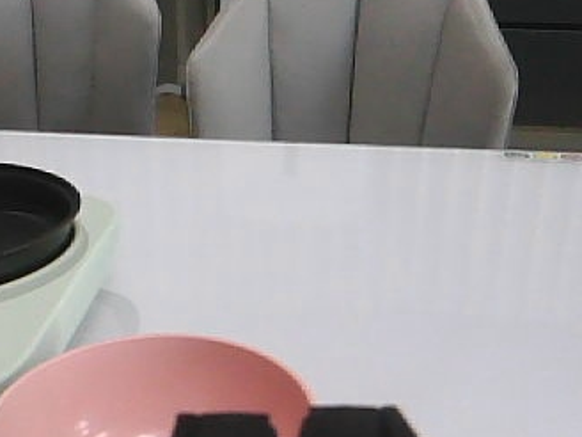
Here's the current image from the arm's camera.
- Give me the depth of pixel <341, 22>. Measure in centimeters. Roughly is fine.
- Roughly 136 cm from the viewpoint.
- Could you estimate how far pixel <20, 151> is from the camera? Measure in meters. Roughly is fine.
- Close to 0.86 m.
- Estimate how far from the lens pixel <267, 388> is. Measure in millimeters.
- Maybe 392 mm.
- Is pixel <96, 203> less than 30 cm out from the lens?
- No.
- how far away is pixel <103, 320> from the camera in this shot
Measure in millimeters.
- About 543 mm from the camera.
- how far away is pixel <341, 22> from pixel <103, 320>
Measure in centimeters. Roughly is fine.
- Close to 91 cm.
